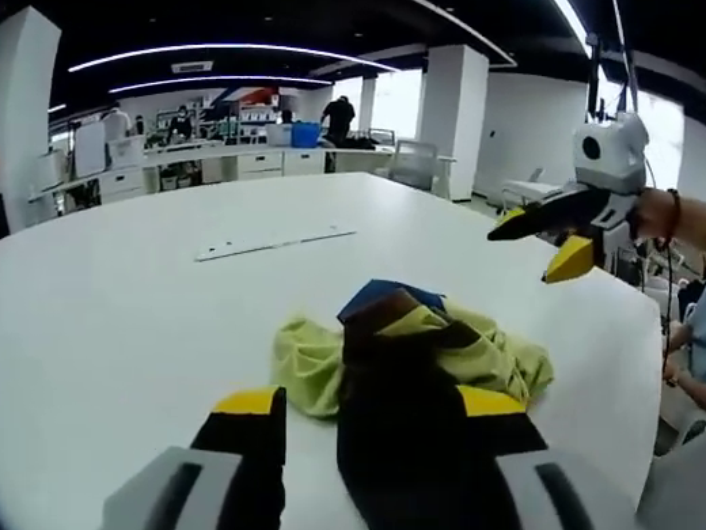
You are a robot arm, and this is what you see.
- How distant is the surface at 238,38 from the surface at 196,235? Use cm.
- 505.0 centimeters
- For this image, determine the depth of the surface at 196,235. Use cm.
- 49.7 centimeters
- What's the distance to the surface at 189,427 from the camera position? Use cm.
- 16.4 centimeters
